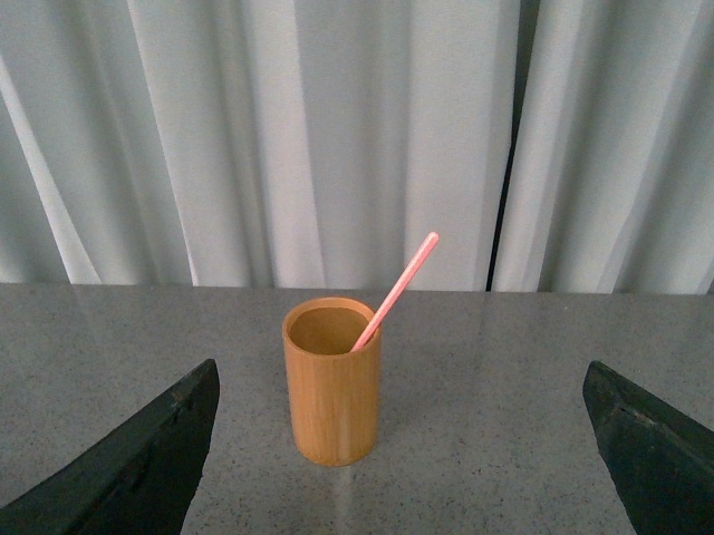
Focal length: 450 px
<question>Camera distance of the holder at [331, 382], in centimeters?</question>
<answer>Approx. 33.6 centimeters.</answer>
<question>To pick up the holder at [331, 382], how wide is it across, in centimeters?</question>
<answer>Approx. 7.4 centimeters.</answer>
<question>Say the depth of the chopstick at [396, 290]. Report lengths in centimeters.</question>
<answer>Approx. 33.5 centimeters.</answer>
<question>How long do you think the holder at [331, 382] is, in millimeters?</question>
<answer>Approx. 147 millimeters.</answer>
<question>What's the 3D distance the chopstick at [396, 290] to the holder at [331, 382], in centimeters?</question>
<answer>Approx. 8.5 centimeters.</answer>
